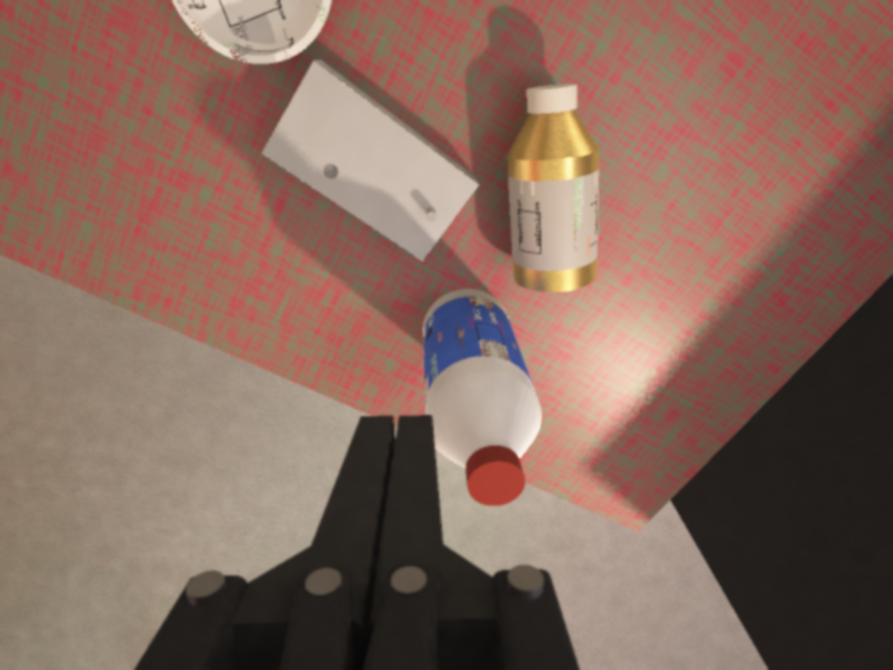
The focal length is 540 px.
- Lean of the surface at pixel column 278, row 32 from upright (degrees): 51 degrees
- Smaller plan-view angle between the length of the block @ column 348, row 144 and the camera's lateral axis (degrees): 36 degrees
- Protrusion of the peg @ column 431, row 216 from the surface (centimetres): 1.3cm
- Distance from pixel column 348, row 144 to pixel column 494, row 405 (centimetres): 18.6cm
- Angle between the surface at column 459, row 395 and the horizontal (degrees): 59 degrees
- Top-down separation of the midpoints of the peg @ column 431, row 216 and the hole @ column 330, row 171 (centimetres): 6.9cm
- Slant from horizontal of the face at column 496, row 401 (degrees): 58 degrees
